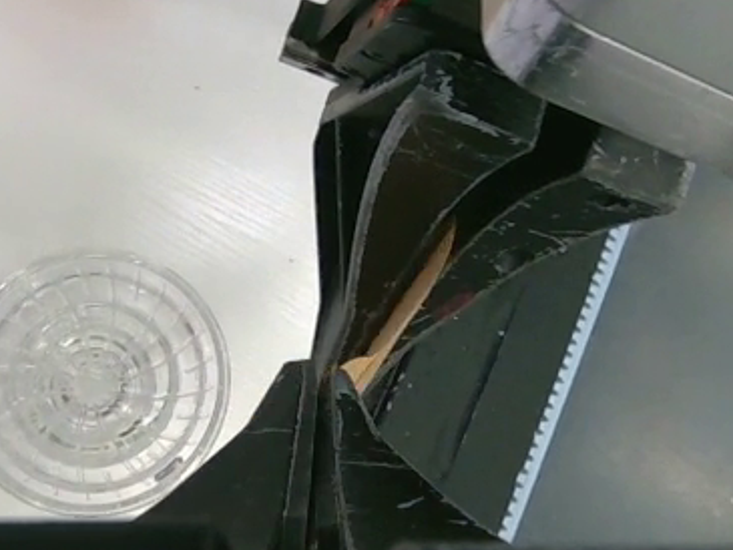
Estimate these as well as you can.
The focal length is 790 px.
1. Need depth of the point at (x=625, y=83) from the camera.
3.4 in.
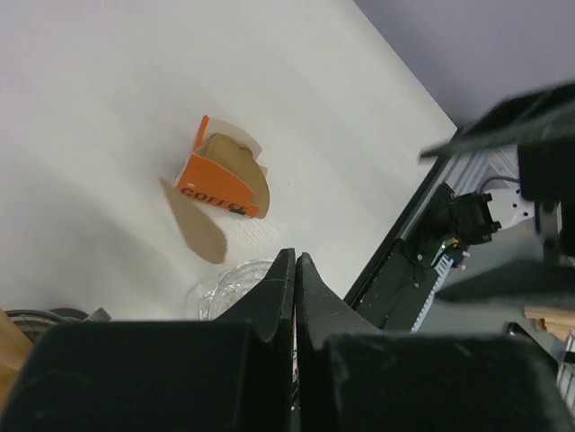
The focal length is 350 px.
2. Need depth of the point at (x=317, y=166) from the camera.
24.6 in.
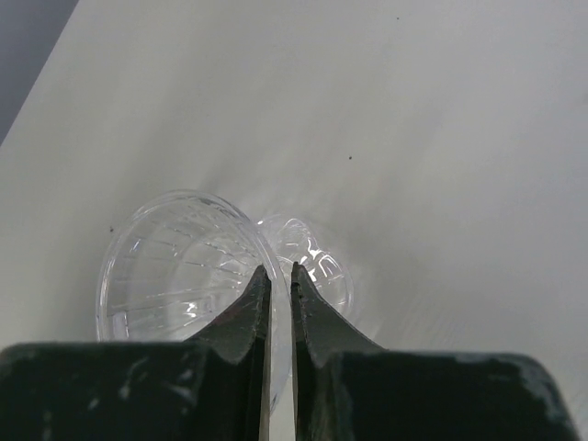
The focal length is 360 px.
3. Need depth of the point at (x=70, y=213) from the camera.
11.8 in.
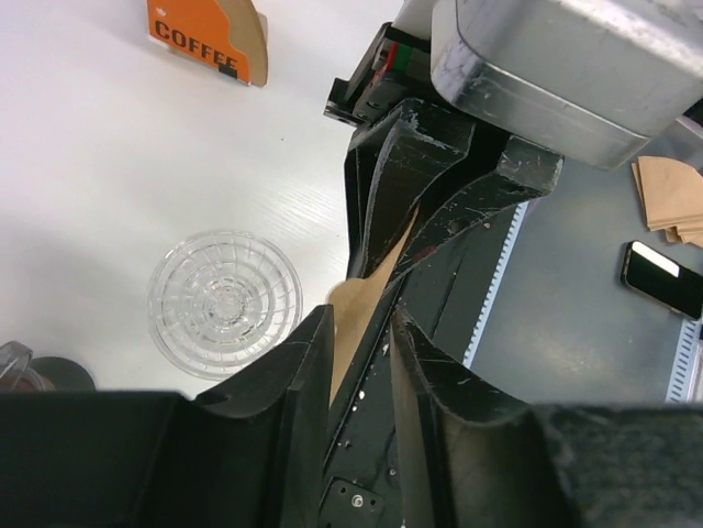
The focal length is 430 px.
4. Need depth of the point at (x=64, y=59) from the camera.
19.2 in.
